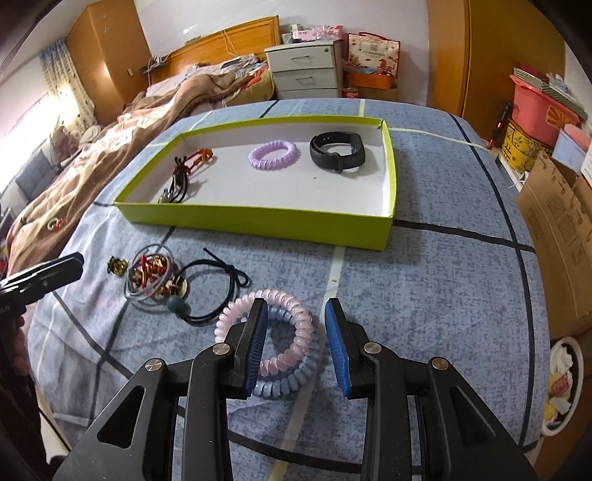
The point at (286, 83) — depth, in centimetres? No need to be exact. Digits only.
110
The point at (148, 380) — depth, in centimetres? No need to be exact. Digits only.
6
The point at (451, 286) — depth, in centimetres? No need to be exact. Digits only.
12
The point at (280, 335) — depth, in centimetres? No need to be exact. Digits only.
13
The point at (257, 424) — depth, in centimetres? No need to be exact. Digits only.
9
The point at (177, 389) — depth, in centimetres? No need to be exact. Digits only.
6
